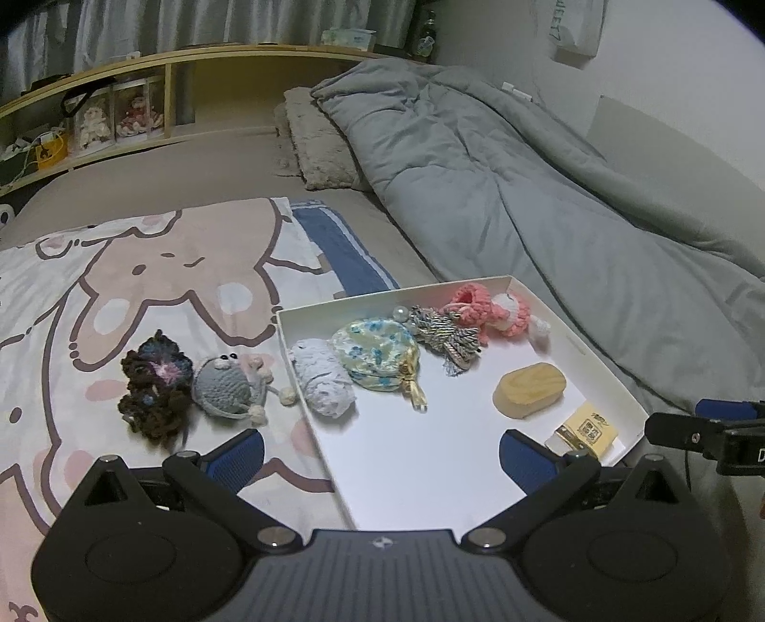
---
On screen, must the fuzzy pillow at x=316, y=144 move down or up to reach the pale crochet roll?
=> down
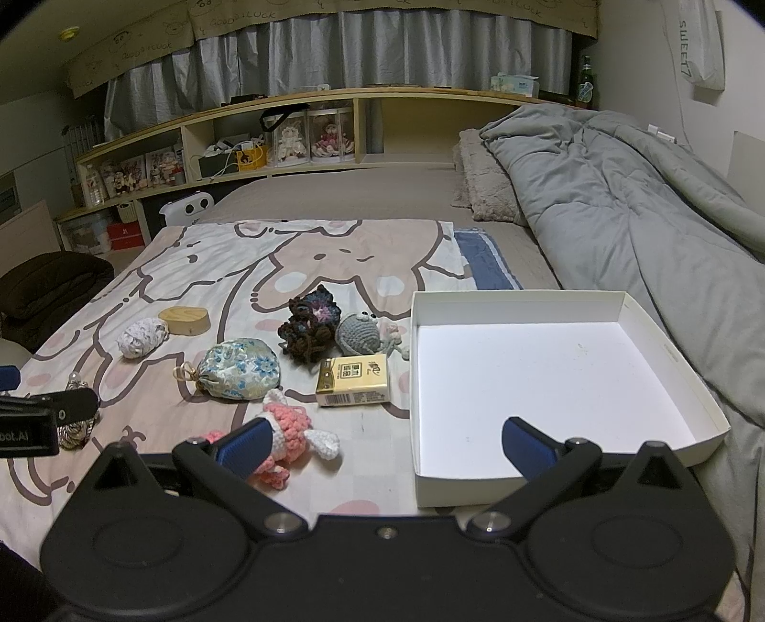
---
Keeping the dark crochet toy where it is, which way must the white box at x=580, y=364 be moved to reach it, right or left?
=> left
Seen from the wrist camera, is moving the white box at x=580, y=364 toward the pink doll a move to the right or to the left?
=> left
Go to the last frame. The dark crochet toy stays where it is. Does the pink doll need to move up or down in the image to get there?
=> up
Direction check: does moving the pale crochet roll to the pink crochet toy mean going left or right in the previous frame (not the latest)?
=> right
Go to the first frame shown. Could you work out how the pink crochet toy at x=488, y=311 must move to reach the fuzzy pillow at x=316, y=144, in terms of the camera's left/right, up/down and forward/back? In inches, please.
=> 10.6 left; 16.9 up; 13.1 forward
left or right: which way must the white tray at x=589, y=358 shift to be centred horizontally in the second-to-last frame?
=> left
